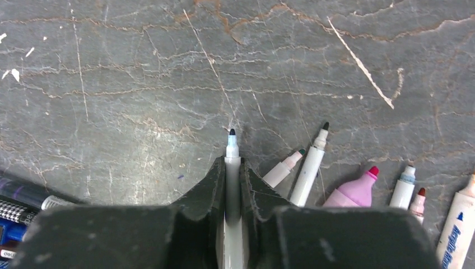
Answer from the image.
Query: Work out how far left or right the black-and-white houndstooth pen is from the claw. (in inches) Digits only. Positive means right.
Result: -5.4
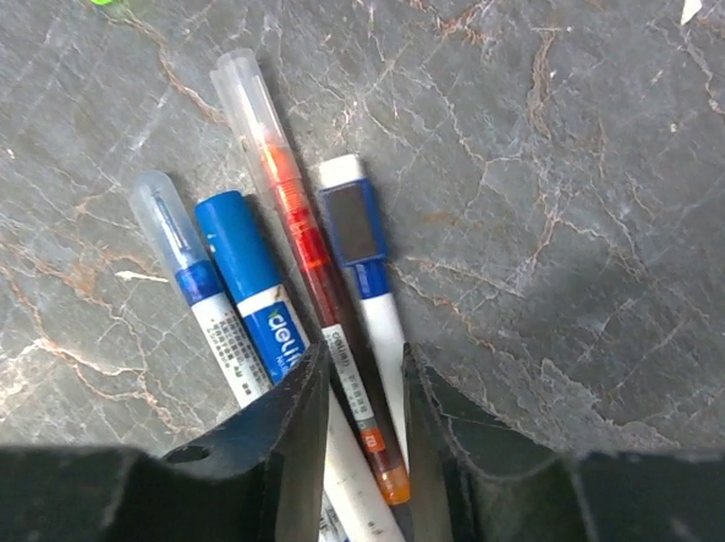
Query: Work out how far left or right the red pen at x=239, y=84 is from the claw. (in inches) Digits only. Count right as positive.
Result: -1.4
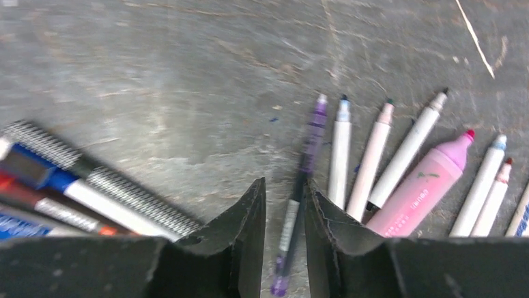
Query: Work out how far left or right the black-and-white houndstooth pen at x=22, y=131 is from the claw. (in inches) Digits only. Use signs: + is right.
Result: -5.4
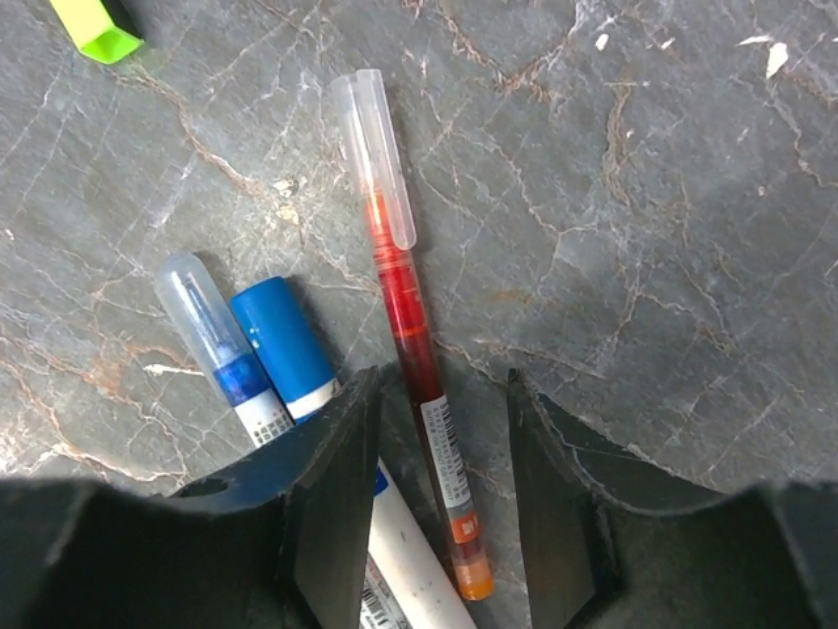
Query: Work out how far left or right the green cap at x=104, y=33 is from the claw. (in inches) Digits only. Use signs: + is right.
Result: -3.3
